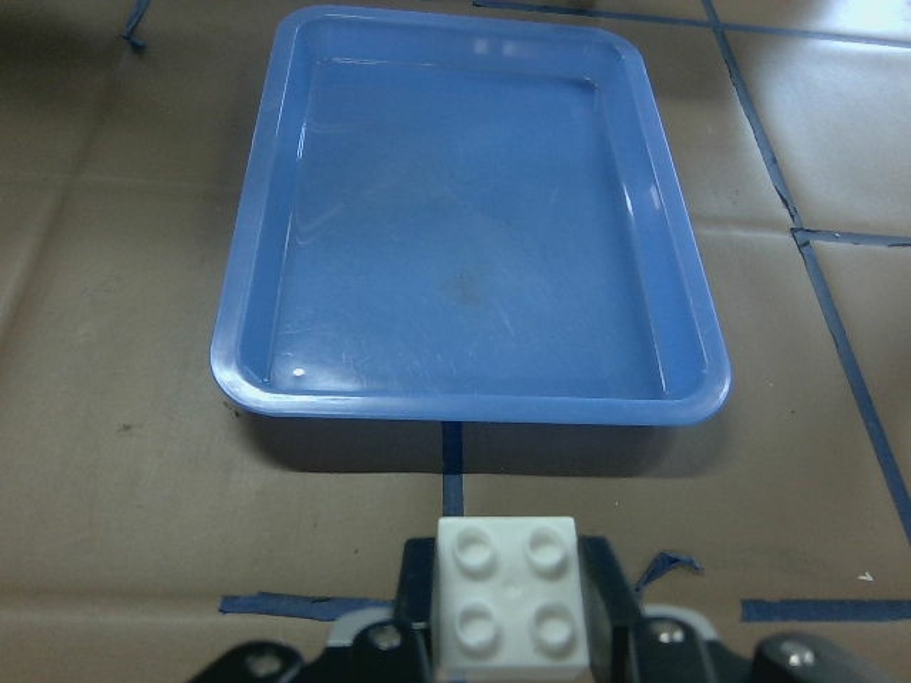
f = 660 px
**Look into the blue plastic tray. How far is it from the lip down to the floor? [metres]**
0.032 m

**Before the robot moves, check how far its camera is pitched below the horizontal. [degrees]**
57°

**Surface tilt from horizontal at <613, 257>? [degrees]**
1°

